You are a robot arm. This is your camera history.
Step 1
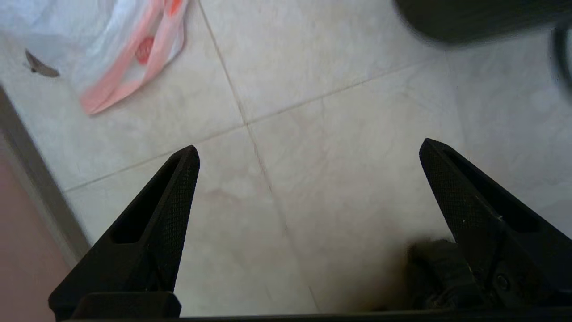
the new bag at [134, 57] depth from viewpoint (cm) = 36.7
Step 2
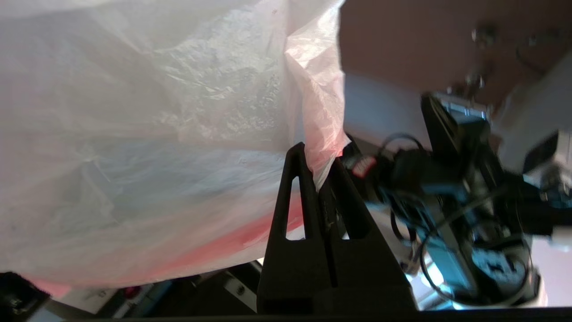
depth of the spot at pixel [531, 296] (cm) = 35.6
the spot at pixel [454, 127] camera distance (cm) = 31.0
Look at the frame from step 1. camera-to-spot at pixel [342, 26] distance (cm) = 39.9
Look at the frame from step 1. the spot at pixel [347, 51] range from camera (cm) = 40.6
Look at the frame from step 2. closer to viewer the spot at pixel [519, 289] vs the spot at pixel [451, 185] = spot at pixel [451, 185]
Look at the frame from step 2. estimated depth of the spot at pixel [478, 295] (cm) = 37.9
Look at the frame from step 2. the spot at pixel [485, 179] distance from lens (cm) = 30.9
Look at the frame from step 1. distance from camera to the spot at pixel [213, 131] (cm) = 42.5
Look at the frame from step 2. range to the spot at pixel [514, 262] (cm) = 34.0
